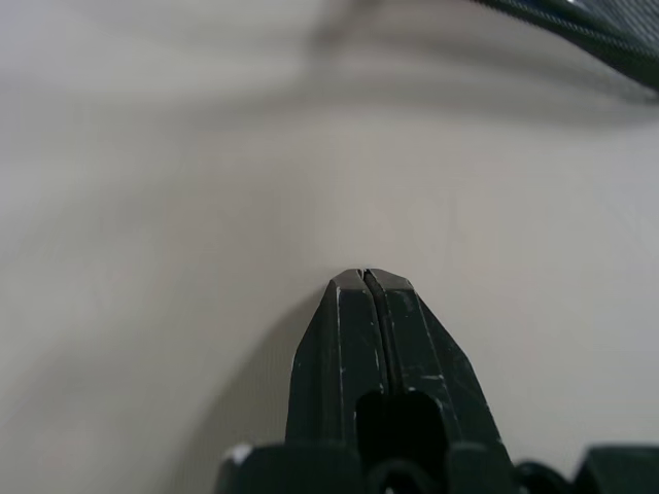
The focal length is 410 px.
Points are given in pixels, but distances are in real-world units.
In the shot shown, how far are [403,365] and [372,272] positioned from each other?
2.8 centimetres

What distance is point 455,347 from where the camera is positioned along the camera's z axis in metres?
0.069

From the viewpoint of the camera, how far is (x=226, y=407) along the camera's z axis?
0.088 metres

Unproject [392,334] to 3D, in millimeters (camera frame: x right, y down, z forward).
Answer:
(11, 14, 68)

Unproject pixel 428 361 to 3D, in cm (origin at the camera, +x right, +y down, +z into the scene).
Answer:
(1.6, 1.8, 6.4)

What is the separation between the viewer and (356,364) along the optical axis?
63mm

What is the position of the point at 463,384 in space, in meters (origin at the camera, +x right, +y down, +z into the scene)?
(0.021, 0.021, 0.063)

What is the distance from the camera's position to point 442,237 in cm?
11.0

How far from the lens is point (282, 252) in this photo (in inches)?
4.21

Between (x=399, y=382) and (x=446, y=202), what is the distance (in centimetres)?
6.6

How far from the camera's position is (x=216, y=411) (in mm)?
88

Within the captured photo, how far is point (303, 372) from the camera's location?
6.7 cm

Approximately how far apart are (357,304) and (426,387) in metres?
0.020

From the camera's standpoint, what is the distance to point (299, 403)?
0.063 m

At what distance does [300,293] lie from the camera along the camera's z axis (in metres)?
0.101
